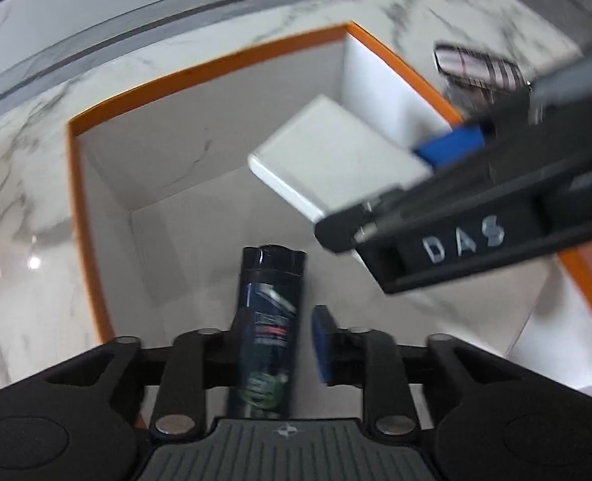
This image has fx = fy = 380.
Checking: how far is the spot at pixel (367, 340) from my camera right now? [inches] Answer in a sentence.
The depth of the spot at pixel (367, 340) is 3.8 inches.
Checking: how far is the spot at pixel (205, 231) from my camera right now? [inches] Answer in a sentence.
The depth of the spot at pixel (205, 231) is 11.1 inches.
Checking: how far is the spot at pixel (113, 345) from my camera right now? [inches] Answer in a sentence.
The depth of the spot at pixel (113, 345) is 3.5 inches.
Checking: how far is the spot at pixel (123, 204) from my camera right now? [inches] Answer in a sentence.
The depth of the spot at pixel (123, 204) is 10.9 inches.
Checking: how far is the spot at pixel (182, 378) from my camera right now? [inches] Answer in a sentence.
The depth of the spot at pixel (182, 378) is 3.0 inches.
Checking: how far is the spot at pixel (425, 50) from my camera right now? [inches] Answer in a sentence.
The depth of the spot at pixel (425, 50) is 16.0 inches.
Measure how far the spot at pixel (425, 50) and the spot at pixel (123, 204) are from each other. [inches] Answer in a sentence.
From the spot at pixel (425, 50) to the spot at pixel (123, 204) it is 15.4 inches.
